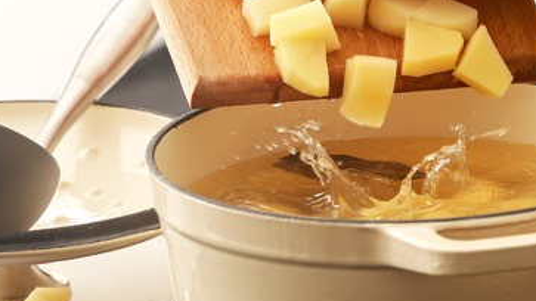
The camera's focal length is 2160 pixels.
depth of the cream colored pot: 36.8 in
camera range gap the diced potato cube at <483, 65> over the pot handle at <496, 244>: 7.5 in
depth reading for the spot at <293, 140>: 44.6 in
